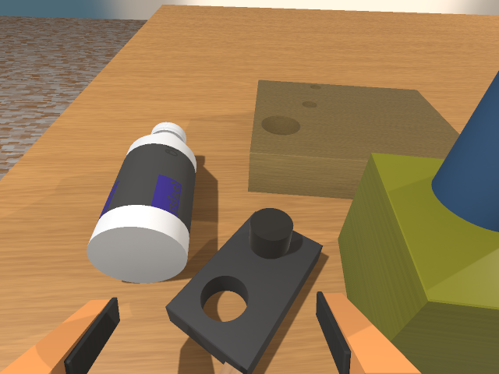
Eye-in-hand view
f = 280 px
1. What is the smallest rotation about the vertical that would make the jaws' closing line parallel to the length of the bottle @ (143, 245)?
roughly 87°
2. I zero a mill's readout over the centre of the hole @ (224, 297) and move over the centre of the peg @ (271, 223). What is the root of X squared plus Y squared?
roughly 5 cm
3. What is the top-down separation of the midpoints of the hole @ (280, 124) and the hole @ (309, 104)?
roughly 5 cm
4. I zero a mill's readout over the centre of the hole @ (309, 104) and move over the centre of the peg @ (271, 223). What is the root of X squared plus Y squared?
roughly 16 cm
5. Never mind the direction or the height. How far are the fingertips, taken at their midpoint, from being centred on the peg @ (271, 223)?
roughly 7 cm
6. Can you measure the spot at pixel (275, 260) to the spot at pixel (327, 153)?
roughly 10 cm
